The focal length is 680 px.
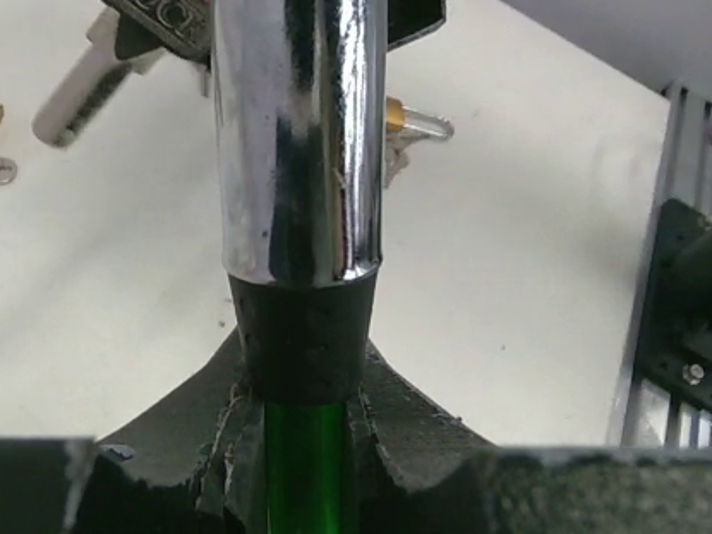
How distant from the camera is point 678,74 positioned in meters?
0.739

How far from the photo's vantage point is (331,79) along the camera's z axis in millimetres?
77

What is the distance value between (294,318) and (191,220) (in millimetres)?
329

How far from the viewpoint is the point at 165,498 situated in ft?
0.143

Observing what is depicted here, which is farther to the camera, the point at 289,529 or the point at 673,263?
the point at 673,263

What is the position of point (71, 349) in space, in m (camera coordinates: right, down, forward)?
(-0.144, 0.042, 0.330)

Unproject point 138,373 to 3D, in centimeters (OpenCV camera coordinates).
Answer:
(-11.1, 5.4, 33.7)

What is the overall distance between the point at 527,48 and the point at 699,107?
0.210 metres

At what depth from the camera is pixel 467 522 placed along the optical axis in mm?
37

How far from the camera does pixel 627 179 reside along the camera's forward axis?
23.44 inches

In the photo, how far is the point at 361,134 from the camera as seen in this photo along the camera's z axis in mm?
82

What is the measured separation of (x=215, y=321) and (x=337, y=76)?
0.306 metres

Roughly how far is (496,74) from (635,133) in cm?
14.5

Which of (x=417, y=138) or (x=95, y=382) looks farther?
(x=417, y=138)

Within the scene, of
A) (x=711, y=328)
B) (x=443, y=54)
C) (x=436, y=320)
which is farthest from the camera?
(x=443, y=54)

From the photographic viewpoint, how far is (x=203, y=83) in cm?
47.2

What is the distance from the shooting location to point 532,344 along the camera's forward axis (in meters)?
0.447

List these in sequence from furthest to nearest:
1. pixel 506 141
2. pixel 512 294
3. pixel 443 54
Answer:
pixel 443 54 → pixel 506 141 → pixel 512 294

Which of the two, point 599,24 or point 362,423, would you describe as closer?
point 362,423

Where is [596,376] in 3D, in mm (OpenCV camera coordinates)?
(156, 71, 452)

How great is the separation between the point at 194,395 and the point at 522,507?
6.9 centimetres

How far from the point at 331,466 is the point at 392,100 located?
0.450 meters

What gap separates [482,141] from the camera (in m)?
0.553
